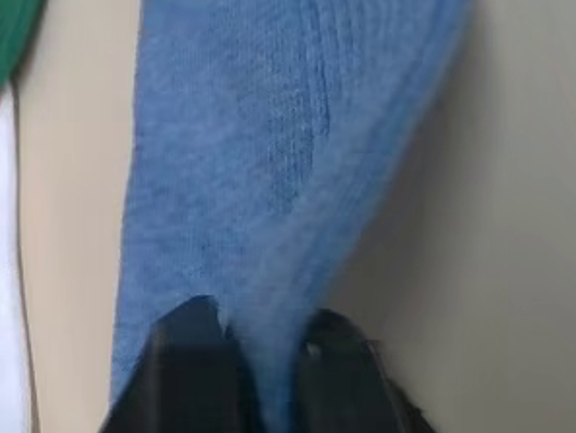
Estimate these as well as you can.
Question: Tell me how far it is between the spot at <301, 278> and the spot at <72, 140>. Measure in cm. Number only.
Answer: 8.6

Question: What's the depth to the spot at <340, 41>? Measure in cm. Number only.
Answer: 11.3

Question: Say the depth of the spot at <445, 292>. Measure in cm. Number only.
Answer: 10.5

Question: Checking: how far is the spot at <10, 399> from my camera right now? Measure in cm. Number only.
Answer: 14.5

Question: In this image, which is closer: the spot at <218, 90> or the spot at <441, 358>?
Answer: spot at <441, 358>

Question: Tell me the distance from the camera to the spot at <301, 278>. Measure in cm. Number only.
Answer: 9.3

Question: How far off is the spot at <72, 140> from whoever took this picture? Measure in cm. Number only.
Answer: 16.0

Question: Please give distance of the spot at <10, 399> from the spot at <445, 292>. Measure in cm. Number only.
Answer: 8.9

